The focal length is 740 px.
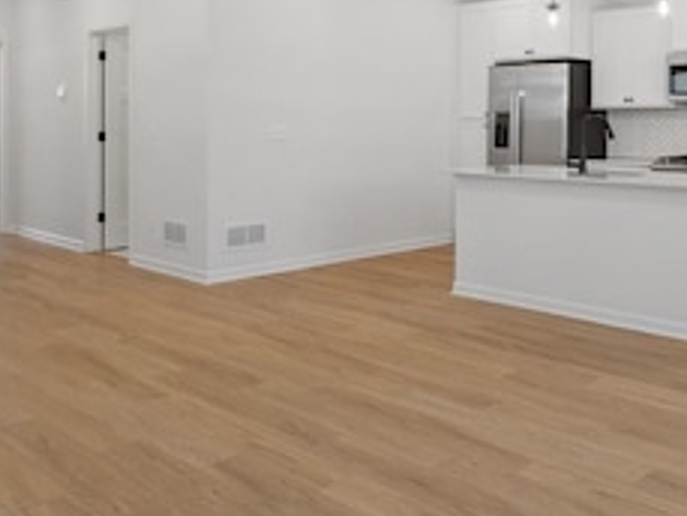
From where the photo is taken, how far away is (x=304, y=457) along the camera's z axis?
2987mm

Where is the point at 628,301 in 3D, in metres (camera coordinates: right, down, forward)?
(1.76, 0.27, 4.34)

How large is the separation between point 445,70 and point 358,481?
5.58m

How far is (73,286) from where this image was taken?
6.24 metres

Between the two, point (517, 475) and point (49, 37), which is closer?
point (517, 475)

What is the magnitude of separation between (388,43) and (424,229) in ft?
6.30

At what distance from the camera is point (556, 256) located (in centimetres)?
473

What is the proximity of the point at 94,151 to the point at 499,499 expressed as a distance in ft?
20.2

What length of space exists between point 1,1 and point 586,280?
710 centimetres

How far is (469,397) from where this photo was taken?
3449 millimetres

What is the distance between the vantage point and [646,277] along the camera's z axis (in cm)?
423

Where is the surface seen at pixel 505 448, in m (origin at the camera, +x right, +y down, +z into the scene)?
(0.65, 0.71, 2.90)

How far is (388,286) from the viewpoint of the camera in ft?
19.1

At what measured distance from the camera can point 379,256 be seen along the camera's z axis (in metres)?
7.10

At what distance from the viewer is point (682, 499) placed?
242 centimetres

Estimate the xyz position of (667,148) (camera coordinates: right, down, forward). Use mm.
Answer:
(3045, -1008, 6371)

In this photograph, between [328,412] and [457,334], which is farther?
[457,334]

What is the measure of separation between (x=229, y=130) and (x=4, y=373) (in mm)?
2581

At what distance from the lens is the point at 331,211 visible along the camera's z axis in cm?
688

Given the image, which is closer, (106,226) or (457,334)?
(457,334)

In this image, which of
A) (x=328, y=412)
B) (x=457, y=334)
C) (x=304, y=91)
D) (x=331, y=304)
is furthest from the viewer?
(x=304, y=91)

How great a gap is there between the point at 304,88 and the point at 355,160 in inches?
33.9

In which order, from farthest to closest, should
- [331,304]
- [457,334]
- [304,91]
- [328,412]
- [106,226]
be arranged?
[106,226] > [304,91] > [331,304] > [457,334] > [328,412]
